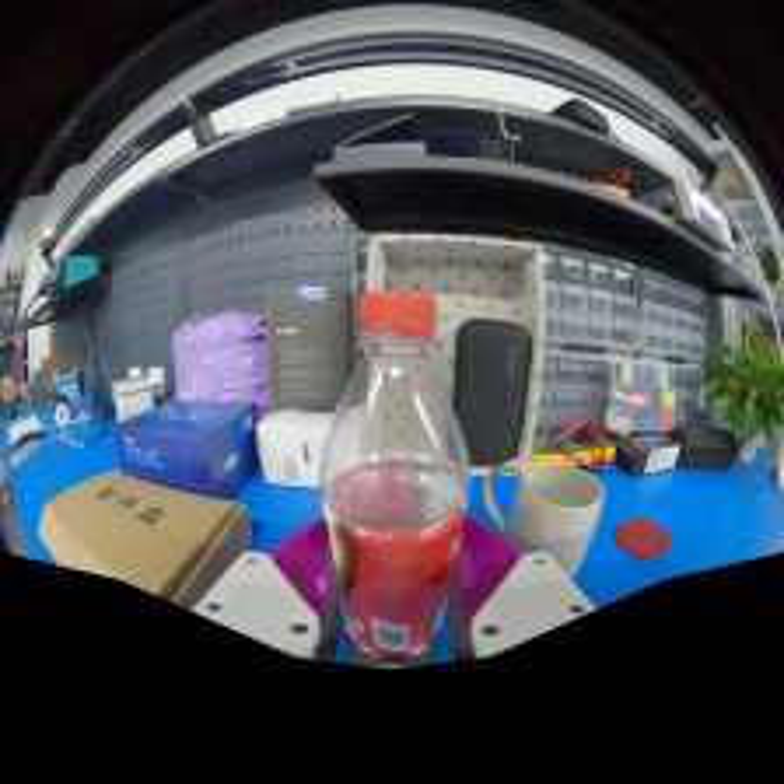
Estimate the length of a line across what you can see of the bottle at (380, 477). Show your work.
True size ~ 5.0 cm
Opposite edges: (323, 477), (467, 477)
Size in the image = 467 - 323 = 144 px
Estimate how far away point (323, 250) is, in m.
0.643
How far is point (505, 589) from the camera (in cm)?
7.4
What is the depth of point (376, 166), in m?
0.320
